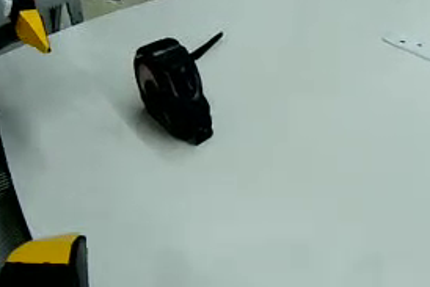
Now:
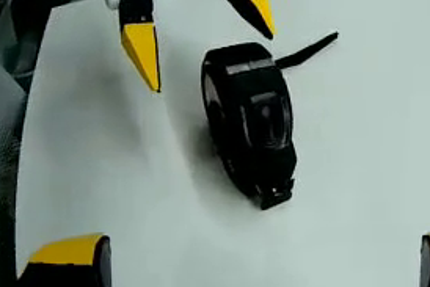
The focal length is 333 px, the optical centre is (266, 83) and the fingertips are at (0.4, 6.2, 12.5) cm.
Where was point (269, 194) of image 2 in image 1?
[198, 133]
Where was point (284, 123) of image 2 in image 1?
[196, 81]
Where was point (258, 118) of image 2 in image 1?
[178, 76]
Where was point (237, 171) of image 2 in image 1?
[172, 122]
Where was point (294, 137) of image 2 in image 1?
[204, 93]
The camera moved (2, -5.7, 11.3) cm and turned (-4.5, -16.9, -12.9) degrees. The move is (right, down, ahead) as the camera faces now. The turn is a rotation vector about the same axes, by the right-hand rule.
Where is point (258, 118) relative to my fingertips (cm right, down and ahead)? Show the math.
In image 1: (178, 76)
Lens distortion: small
With the camera's turn undone = (178, 76) rotated by (4.5, 16.9, 12.9) degrees = (284, 42)
Parallax in y = 42 − 118 = -76 px
Pixels from centre = 42 − 83 = -41 px
Depth = (focal length × move down − pixels from centre × move ahead) / parallax = (333 × (-5.7) − (-41) × 11.3) / (-76) = (-1898.1 − (-463.3)) / (-76) = -1434.8 / (-76) = 18.9 cm
Right of the camera = (x − centre x) × depth / focal length = (258 − 266) × 18.9 / 333 = -0.5 cm
Down from the camera = (y − centre y) × depth / focal length = (118 − 83) × 18.9 / 333 = 2.0 cm
From the fingertips = (right, down, depth) − fingertips = (-0.5, 2.0, 18.9) − (0.4, 6.2, 12.5) = (-0.9, -4.2, 6.4) cm
Between the fingers? no
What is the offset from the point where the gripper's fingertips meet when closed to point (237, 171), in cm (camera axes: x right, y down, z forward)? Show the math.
In image 1: (172, 122)
Lens distortion: small
With the camera's turn undone = (172, 122) rotated by (4.5, 16.9, 12.9) degrees = (269, 84)
Parallax in y = 84 − 171 = -87 px
Pixels from centre = 84 − 83 = 1 px
Depth = (focal length × move down − pixels from centre × move ahead) / parallax = (333 × (-5.7) − 1 × 11.3) / (-87) = (-1898.1 − 11.3) / (-87) = -1909.4 / (-87) = 21.9 cm
Right of the camera ≈ -2.0 cm
Down from the camera ≈ 6.0 cm
From the fingertips = (right, down, depth) − fingertips = (-2.0, 6.0, 21.9) − (0.4, 6.2, 12.5) = (-2.4, -0.2, 9.4) cm
Between the fingers? no
